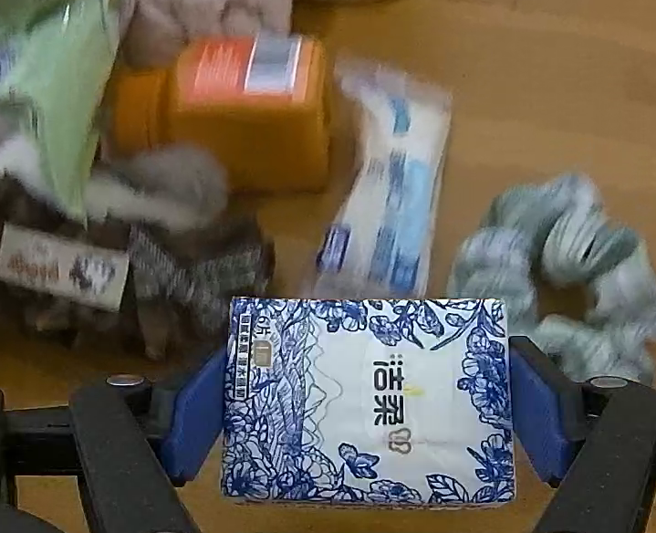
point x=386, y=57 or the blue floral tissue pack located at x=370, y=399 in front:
the blue floral tissue pack located at x=370, y=399
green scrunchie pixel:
x=567, y=276
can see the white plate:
NO
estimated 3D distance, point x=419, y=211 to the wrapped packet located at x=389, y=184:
14 mm
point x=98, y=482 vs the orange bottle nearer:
point x=98, y=482
